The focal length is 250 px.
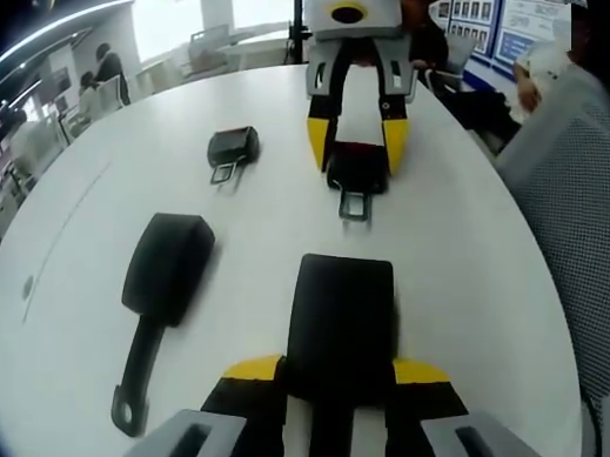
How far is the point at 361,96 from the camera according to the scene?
1.184 ft

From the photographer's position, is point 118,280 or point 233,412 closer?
point 233,412

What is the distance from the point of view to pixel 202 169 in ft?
0.815

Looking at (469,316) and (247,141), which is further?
(247,141)

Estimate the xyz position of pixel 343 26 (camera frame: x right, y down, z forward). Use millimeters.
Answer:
(27, -172, 159)

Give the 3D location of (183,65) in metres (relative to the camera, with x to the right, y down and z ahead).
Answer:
(-1.559, -2.030, 2.364)

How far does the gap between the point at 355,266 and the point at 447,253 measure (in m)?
0.085

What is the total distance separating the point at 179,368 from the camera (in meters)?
0.119

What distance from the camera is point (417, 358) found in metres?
0.113

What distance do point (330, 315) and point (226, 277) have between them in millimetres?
83

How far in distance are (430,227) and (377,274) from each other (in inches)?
3.43

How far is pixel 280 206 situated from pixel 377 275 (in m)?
0.108

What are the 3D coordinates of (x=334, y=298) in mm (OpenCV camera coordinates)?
(13, 32, 110)

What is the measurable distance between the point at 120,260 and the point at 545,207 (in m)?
0.409

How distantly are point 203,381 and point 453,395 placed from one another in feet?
0.408

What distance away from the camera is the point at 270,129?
293 mm

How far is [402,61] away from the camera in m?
0.171

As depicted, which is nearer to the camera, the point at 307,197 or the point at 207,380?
the point at 207,380

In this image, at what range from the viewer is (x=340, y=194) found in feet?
0.645

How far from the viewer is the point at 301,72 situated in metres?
0.508

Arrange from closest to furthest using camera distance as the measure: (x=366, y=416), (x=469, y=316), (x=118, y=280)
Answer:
(x=366, y=416)
(x=469, y=316)
(x=118, y=280)

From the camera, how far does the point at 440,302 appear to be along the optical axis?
0.133m

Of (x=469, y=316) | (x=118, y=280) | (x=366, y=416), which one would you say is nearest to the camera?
(x=366, y=416)
